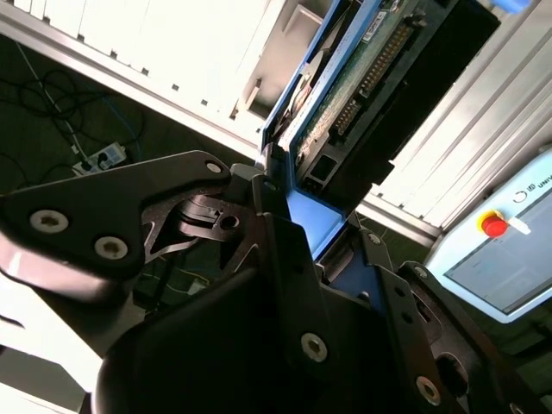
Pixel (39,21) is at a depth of 39.1cm.
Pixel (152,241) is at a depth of 9.5cm.
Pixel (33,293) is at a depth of 6.3cm.
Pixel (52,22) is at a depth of 39.2cm.
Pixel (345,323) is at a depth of 8.5cm.
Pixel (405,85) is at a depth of 11.2cm.
